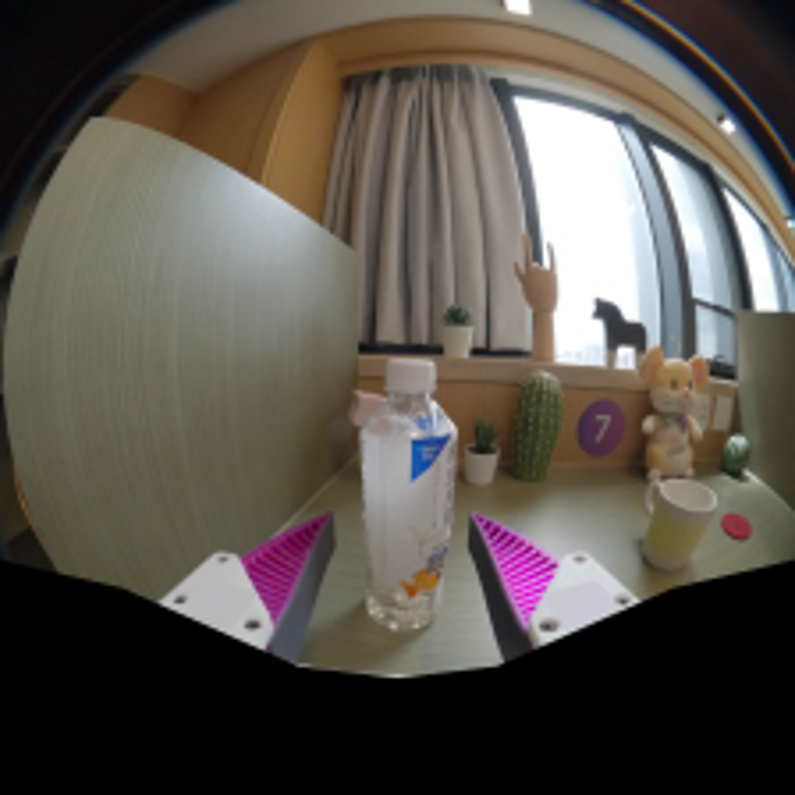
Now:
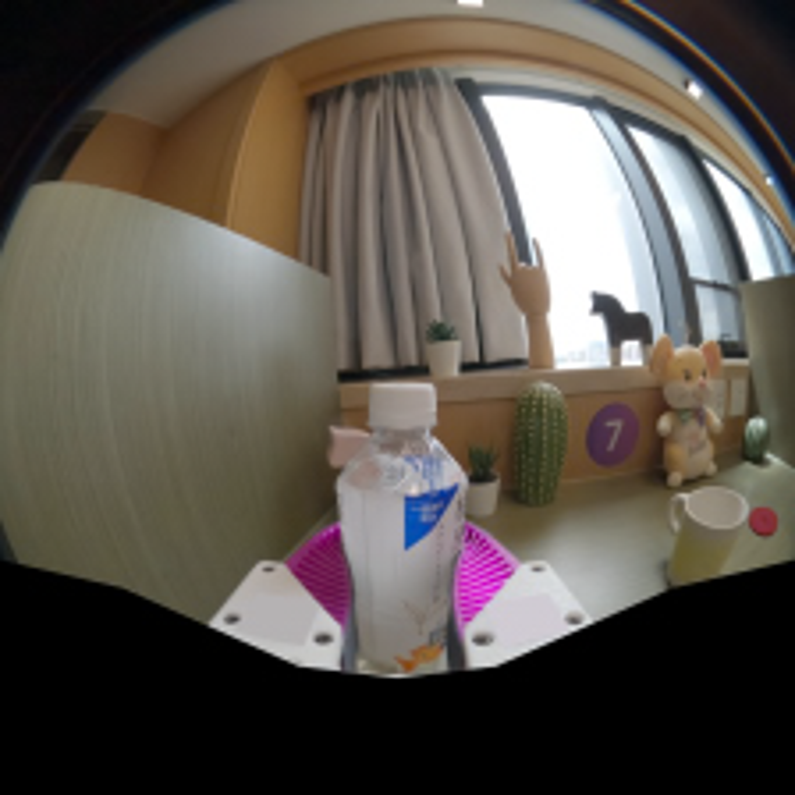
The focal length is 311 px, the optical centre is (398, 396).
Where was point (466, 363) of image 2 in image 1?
[475, 348]
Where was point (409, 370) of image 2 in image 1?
[420, 348]
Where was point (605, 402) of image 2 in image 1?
[597, 398]
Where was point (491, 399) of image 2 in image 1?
[496, 382]
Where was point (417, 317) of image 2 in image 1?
[431, 300]
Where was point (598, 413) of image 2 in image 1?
[590, 406]
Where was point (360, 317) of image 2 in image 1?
[378, 294]
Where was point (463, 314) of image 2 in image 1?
[475, 302]
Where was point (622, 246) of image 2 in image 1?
[631, 258]
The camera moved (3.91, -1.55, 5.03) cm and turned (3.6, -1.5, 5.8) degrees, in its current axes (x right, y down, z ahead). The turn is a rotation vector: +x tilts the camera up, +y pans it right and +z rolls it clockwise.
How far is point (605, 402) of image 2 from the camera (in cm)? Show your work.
Same point in image 1: (597, 398)
Lens distortion: too large to triangulate
Depth by eye ≈ 45.5 cm
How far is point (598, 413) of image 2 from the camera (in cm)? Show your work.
Same point in image 1: (590, 406)
Lens distortion: too large to triangulate
Depth by eye ≈ 46.1 cm
